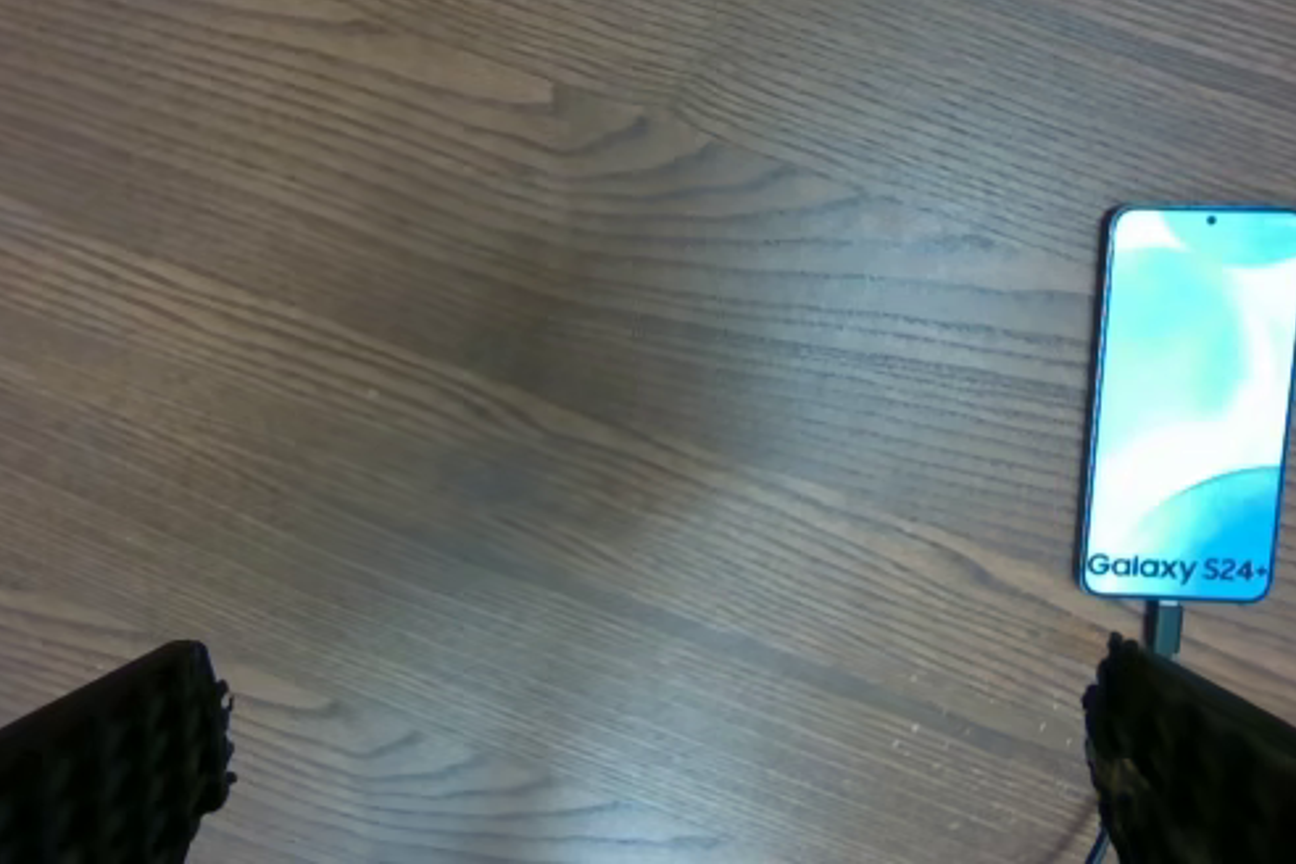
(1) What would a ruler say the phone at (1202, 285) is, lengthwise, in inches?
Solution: I'd say 6.2 in.
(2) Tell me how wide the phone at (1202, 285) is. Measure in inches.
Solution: It's about 3.0 in across.
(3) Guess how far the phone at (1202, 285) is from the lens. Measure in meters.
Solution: I'd say 0.330 m.
